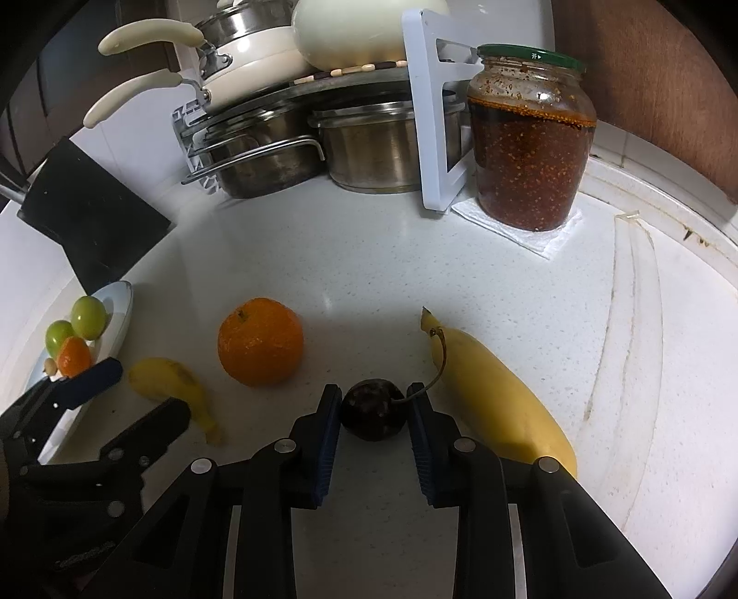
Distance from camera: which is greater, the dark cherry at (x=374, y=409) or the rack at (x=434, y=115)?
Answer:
rack
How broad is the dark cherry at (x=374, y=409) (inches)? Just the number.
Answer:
1.1
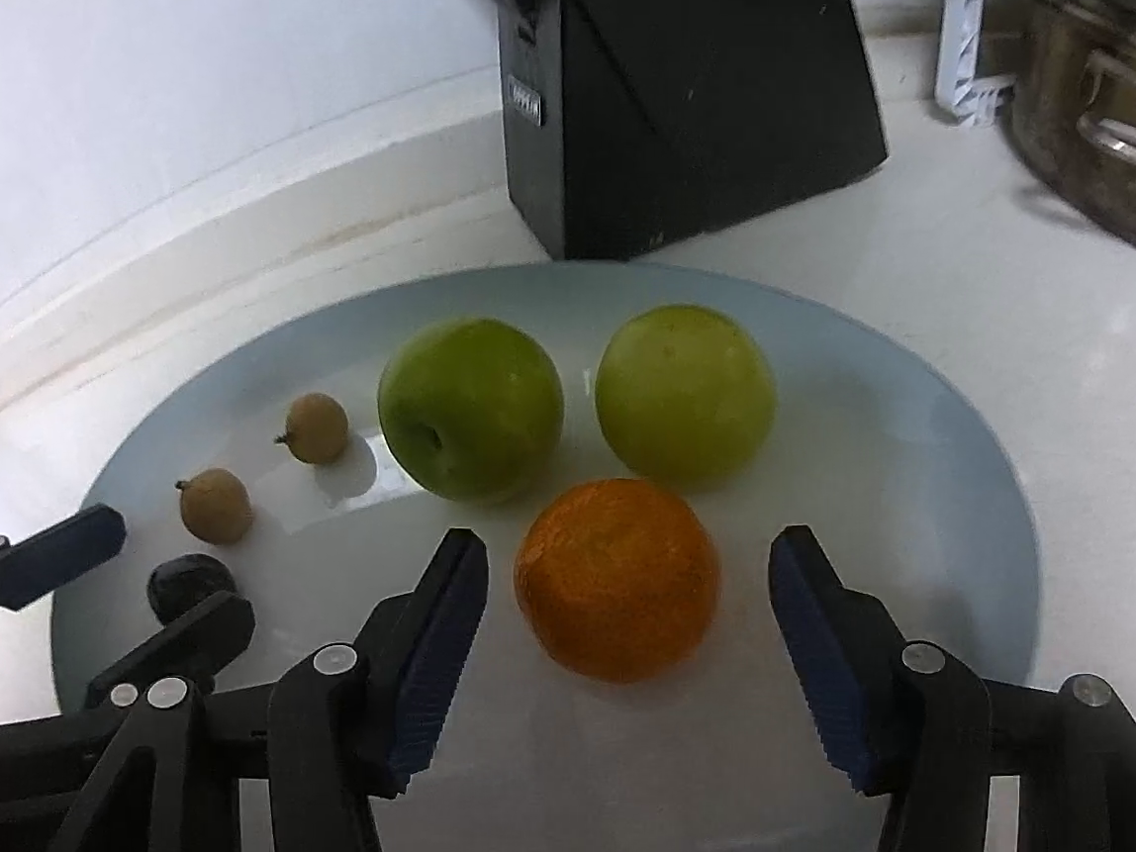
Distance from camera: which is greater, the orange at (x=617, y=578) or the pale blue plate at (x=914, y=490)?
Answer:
pale blue plate
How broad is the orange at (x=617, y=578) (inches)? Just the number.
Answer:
1.7
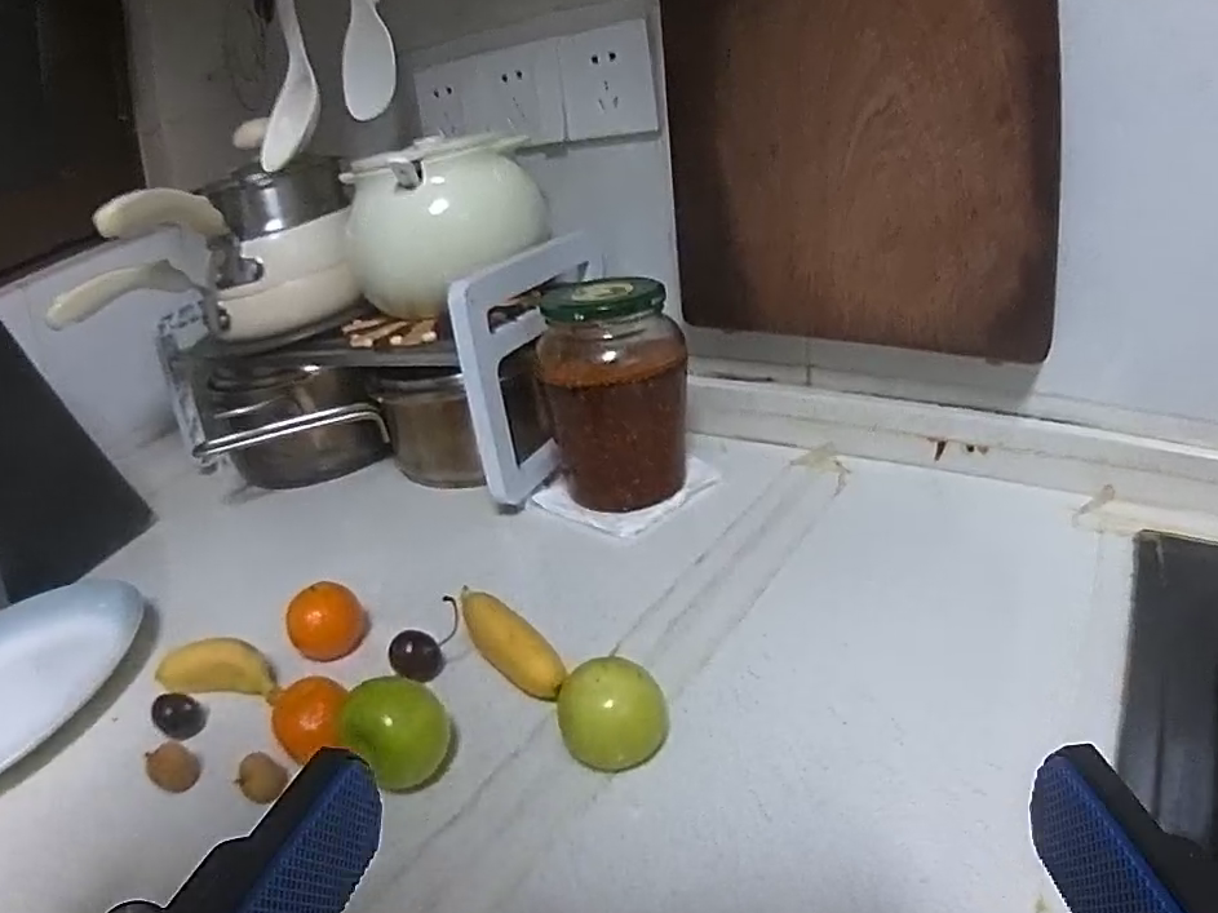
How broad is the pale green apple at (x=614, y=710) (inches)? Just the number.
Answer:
1.9
